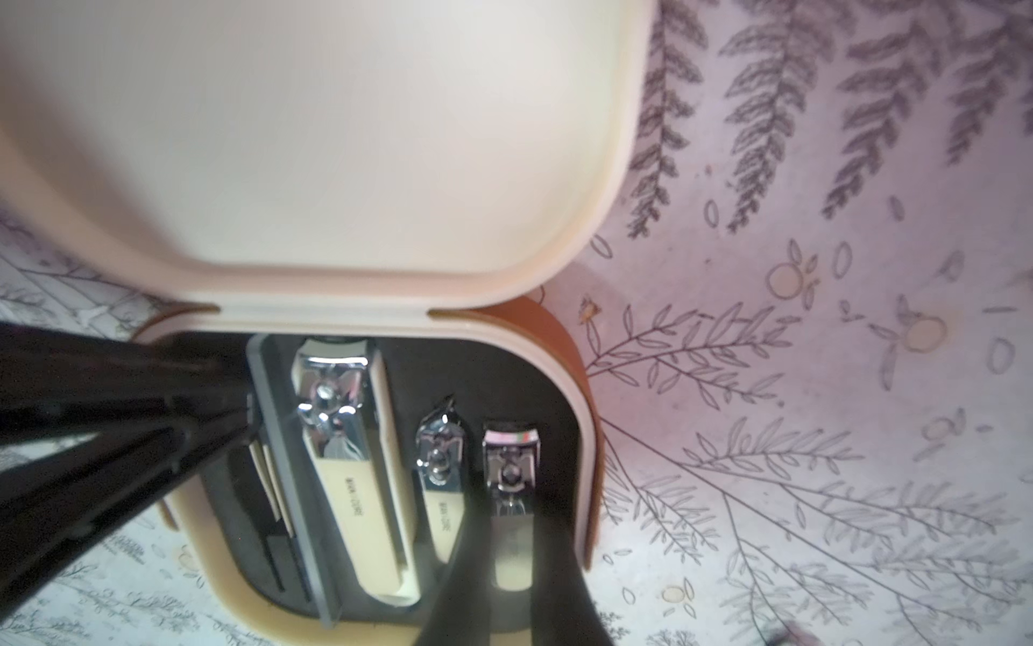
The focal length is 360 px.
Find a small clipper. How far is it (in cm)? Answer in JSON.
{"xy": [443, 434], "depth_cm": 8.8}
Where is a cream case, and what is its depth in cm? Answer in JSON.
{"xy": [320, 169], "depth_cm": 6.2}
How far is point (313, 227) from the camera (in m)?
0.066
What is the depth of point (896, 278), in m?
0.077
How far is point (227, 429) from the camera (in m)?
0.084
